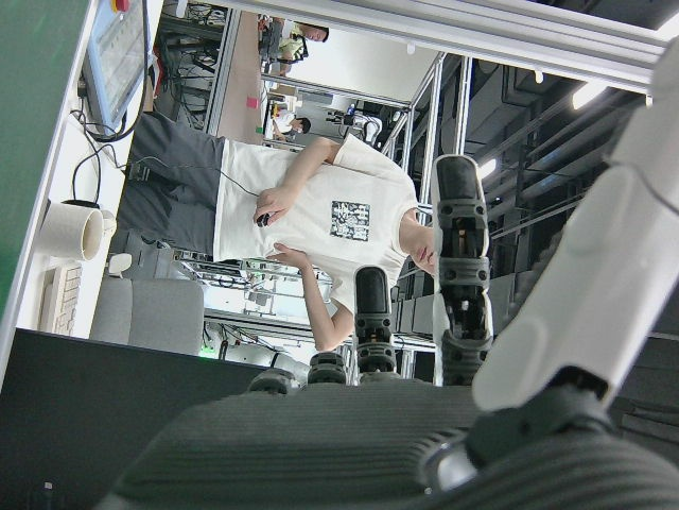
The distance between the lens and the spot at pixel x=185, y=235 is 1.50 m.
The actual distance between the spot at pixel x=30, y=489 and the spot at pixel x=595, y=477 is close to 0.68 m.
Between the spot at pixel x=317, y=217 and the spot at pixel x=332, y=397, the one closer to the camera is the spot at pixel x=332, y=397.
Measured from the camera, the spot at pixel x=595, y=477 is 0.06 m away.
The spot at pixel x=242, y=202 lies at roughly 1.51 m from the camera.
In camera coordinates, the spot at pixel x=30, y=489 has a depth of 0.56 m.
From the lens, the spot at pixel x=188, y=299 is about 1.73 m away.
